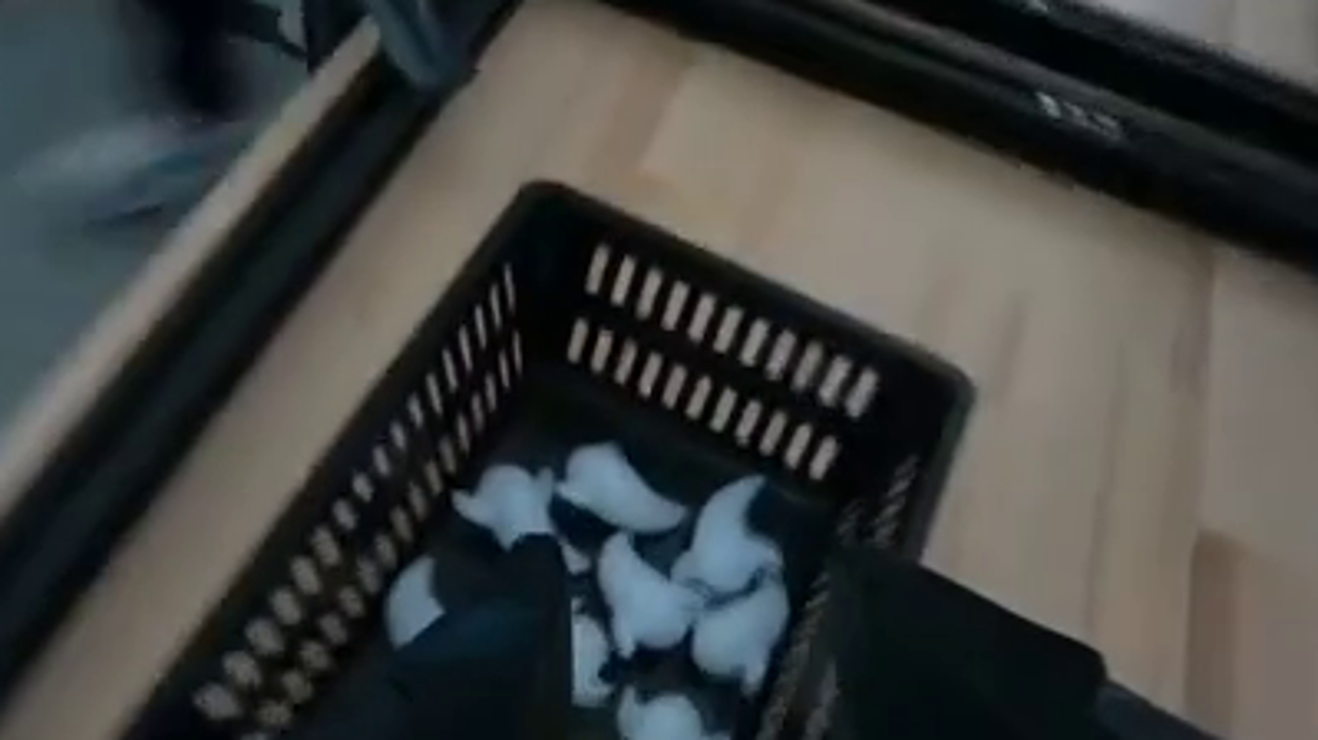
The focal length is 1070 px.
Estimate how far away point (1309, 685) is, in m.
0.27
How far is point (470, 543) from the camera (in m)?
0.25
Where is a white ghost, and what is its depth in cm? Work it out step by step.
Pixel: (606, 487)
Endpoints: (570, 462), (681, 521)
Apparent size = √((681 - 570)² + (521 - 462)²) = 126 px
Physical size ≈ 3.1 cm
Depth = focal length × physical size / apparent size = 1070 × 3.1 / 126 = 26.3 cm
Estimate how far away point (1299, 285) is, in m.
0.35
